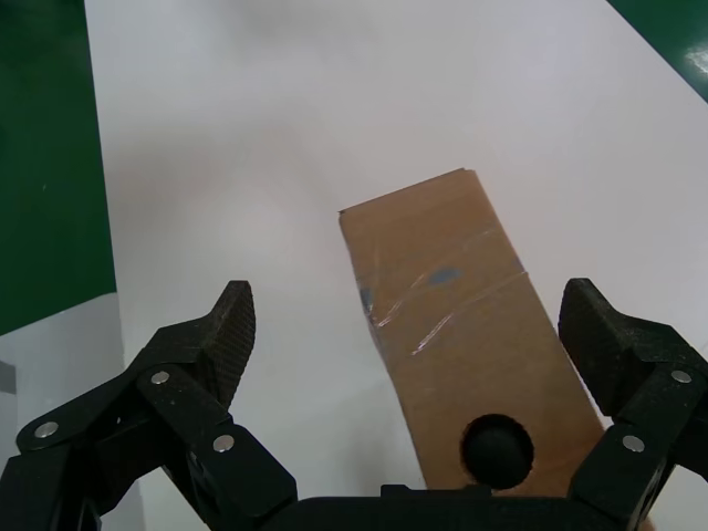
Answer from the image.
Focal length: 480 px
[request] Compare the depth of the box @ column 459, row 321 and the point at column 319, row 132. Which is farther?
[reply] the point at column 319, row 132
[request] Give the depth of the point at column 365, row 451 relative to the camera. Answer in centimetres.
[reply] roughly 37.0 cm
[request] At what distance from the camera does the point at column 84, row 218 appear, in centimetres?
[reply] roughly 139.3 cm
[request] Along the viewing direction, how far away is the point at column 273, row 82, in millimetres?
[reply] roughly 543 mm
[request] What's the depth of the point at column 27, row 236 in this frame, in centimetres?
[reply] roughly 141.3 cm
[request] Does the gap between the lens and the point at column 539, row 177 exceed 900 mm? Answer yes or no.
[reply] no
